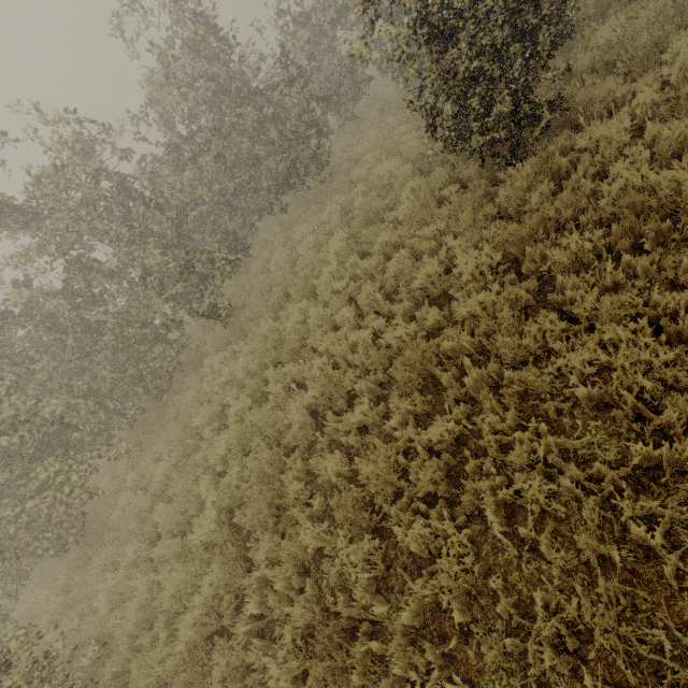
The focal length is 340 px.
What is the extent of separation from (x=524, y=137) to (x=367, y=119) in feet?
30.4

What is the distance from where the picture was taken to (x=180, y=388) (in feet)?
35.3

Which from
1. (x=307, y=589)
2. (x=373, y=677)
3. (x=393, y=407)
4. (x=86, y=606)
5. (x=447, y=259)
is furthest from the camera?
(x=86, y=606)

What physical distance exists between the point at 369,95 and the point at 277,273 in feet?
34.4

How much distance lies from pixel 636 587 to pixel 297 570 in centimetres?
375

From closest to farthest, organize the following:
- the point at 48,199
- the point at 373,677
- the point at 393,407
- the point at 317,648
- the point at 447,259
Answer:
the point at 373,677
the point at 317,648
the point at 393,407
the point at 447,259
the point at 48,199

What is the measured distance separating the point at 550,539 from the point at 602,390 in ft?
5.18

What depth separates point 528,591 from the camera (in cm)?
323

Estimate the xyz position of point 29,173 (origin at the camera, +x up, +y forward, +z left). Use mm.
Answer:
(3585, 7238, 6616)

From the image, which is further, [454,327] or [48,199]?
[48,199]

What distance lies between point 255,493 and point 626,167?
25.4 ft

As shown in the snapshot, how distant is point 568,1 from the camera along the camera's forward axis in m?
6.57

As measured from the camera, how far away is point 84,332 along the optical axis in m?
8.90

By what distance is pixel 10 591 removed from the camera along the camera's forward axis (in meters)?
7.50

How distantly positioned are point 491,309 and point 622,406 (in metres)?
2.03

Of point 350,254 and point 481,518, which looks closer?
point 481,518

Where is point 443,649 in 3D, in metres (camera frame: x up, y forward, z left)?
(-2.84, 3.20, -0.92)

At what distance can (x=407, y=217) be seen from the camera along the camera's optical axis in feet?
25.0

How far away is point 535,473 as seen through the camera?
350 centimetres

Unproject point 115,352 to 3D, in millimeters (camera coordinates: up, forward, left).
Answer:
(-229, 9750, 6475)

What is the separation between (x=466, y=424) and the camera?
429cm

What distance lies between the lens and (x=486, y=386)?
4500 millimetres

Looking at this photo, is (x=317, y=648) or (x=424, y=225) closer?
(x=317, y=648)
